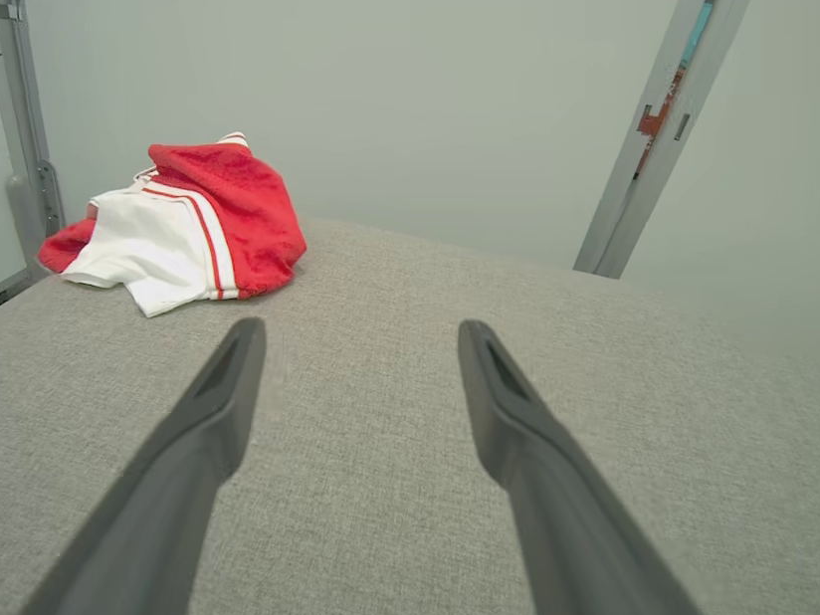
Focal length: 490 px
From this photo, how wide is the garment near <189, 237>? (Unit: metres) about 0.216 metres
